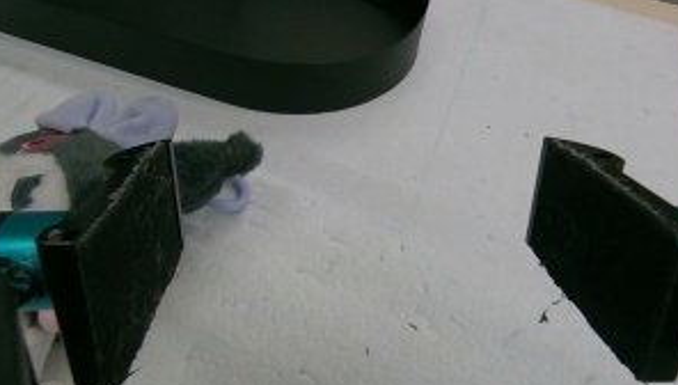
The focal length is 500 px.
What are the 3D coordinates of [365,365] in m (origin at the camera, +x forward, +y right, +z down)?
(0.167, 0.009, 0.058)

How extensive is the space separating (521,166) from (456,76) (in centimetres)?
6.9

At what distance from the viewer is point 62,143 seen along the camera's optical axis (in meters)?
0.14

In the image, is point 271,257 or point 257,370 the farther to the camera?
point 271,257

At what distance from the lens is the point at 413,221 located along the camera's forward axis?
209 millimetres

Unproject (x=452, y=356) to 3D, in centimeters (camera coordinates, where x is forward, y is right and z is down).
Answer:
(17.2, 3.9, 5.6)

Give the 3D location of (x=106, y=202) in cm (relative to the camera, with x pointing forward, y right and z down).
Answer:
(7.8, -3.8, 0.2)

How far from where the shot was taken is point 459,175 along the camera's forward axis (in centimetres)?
22.9

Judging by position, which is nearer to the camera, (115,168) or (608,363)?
(115,168)

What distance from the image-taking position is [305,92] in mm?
235

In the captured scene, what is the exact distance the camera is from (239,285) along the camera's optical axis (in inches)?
7.12

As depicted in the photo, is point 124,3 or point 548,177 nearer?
point 548,177

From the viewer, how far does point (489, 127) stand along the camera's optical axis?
25.3 centimetres

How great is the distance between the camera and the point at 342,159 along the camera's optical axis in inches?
8.99

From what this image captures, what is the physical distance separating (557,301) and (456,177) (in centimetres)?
6.7

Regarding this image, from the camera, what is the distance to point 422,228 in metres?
0.21

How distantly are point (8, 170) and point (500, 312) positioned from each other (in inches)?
6.53

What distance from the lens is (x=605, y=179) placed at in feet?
0.30

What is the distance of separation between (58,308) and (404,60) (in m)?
0.22

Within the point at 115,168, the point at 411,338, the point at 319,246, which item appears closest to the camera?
the point at 115,168

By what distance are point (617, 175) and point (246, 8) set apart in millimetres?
260

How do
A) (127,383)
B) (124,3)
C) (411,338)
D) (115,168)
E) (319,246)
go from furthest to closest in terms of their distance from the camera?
1. (124,3)
2. (319,246)
3. (411,338)
4. (127,383)
5. (115,168)

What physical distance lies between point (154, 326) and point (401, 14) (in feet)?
0.74
